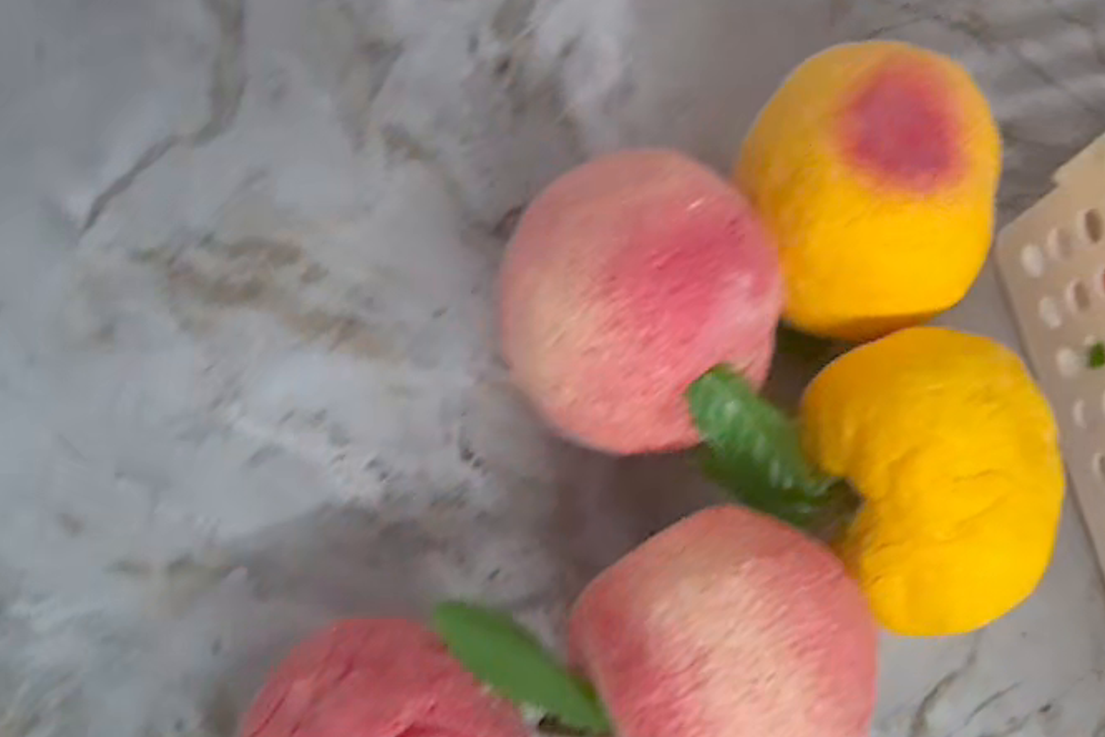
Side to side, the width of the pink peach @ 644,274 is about 6.6 cm.
